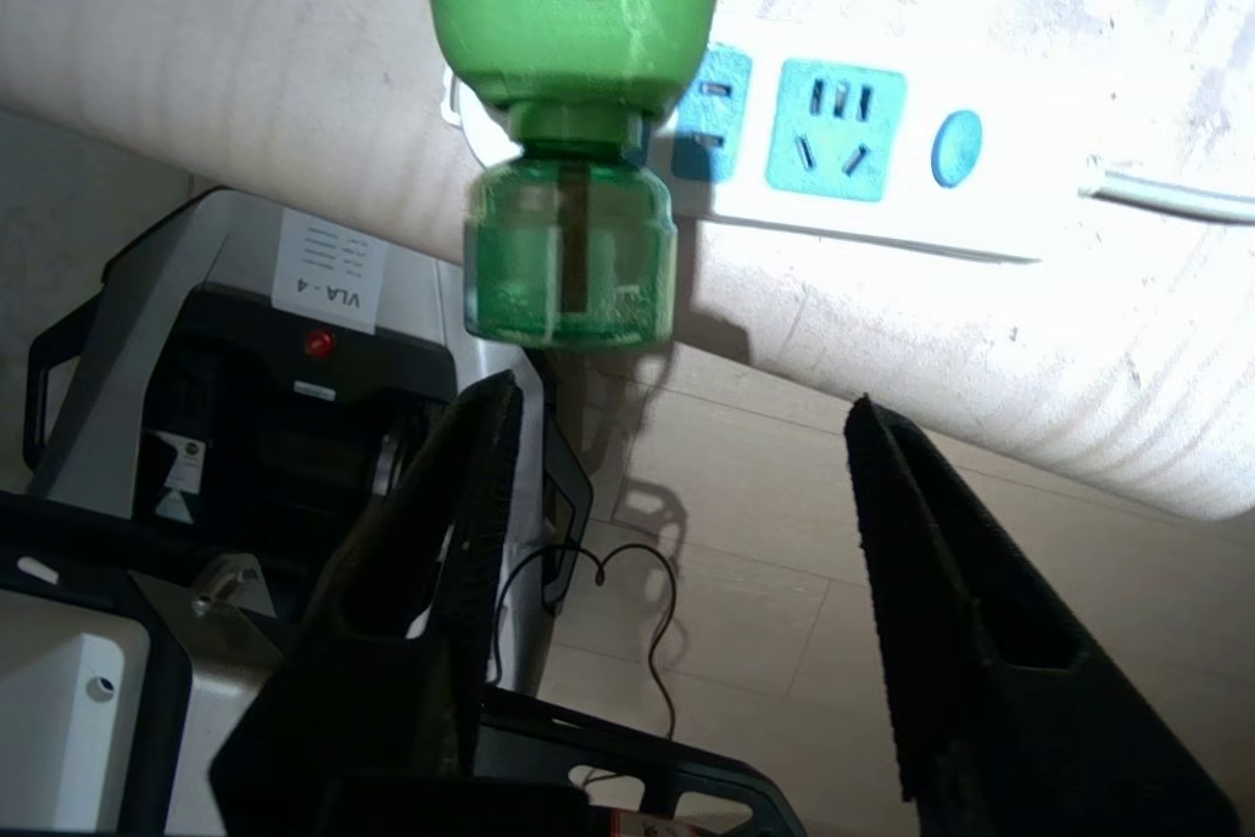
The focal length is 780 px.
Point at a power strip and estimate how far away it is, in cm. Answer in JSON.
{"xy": [841, 135], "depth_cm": 20.3}
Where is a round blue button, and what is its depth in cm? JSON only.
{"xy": [954, 154], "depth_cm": 20.2}
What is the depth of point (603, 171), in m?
0.144
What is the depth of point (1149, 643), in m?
1.096
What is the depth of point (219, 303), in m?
0.768
